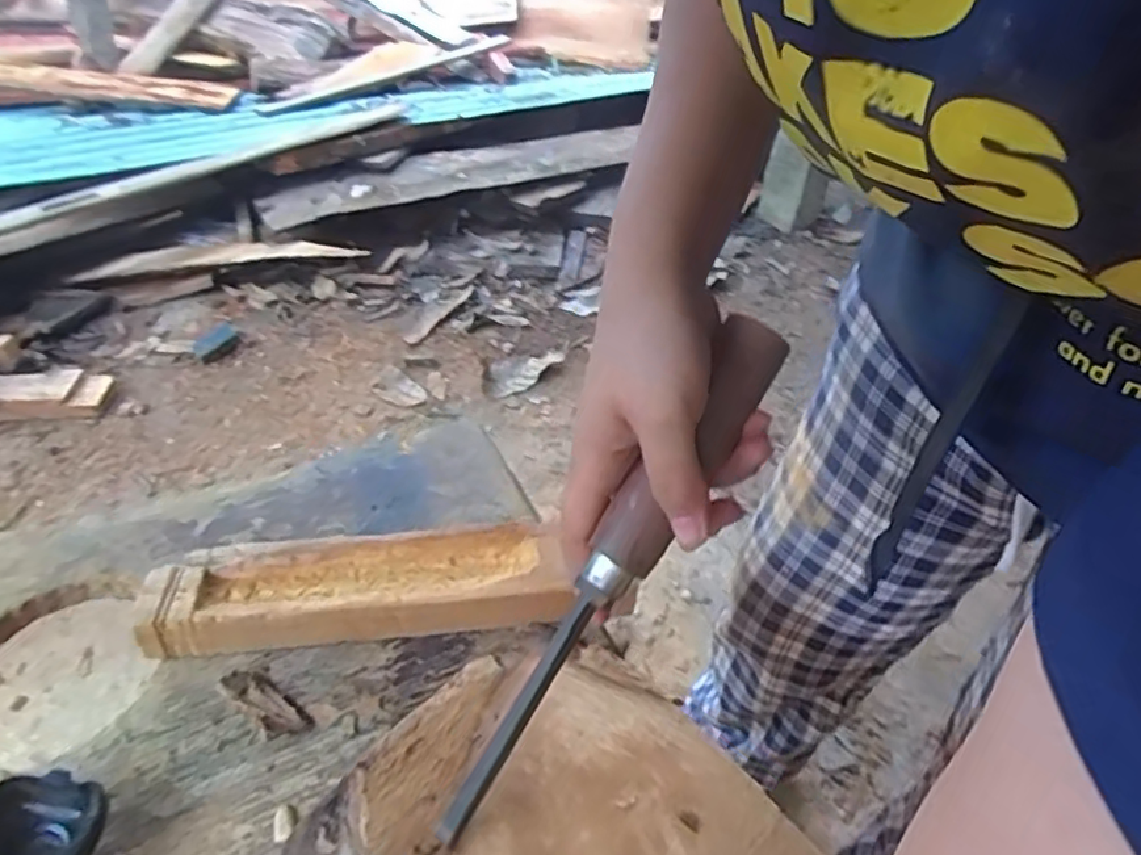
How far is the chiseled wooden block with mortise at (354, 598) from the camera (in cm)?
41.5
